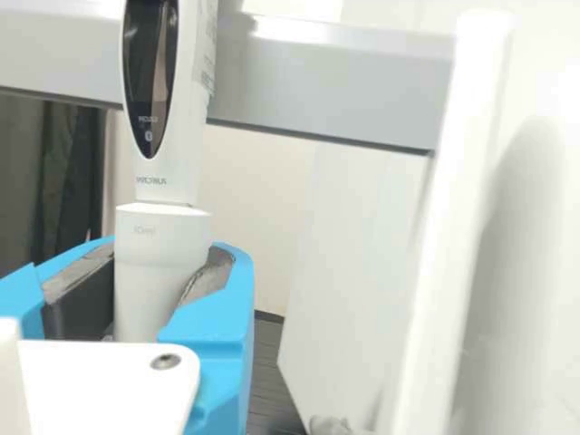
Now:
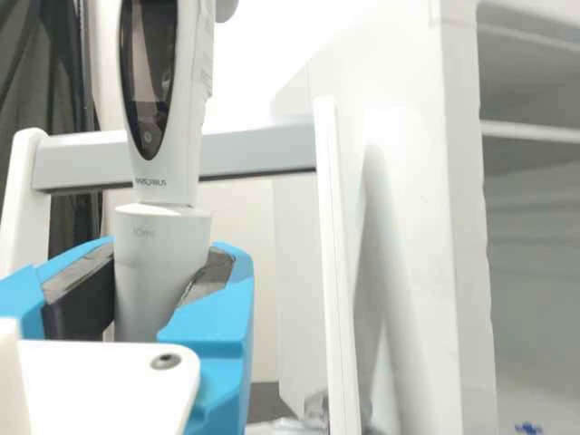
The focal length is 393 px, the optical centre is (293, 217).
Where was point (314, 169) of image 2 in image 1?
[429, 153]
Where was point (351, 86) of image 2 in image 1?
out of view
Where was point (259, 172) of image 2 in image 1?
[326, 136]
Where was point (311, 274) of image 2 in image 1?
[353, 264]
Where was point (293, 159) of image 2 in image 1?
[396, 125]
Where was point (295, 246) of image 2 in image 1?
[338, 213]
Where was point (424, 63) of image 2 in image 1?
out of view
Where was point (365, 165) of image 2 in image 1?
[512, 152]
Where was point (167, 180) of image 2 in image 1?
moved
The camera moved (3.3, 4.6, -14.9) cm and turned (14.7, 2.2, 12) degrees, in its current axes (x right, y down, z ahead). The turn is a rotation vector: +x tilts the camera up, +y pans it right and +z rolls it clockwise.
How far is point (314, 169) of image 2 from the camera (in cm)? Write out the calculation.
In image 1: (429, 153)
Lens distortion: small
Without the rotation = (429, 153) rotated by (-14.7, -2.2, -12) degrees = (405, 229)
Shift in x = 405 - 314 = 91 px
Pixels from centre = 405 - 293 = 112 px
Depth = (focal length * move right - pixels from centre * move ahead) / shift = (393 * 3.3 - 112 * (-14.9)) / 91 = (1296.9 - (-1668.8)) / 91 = 2965.7 / 91 = 32.6 cm
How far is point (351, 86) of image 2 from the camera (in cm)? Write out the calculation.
In image 1: out of view, so can't triangulate
Depth by eye ≈ 37.5 cm
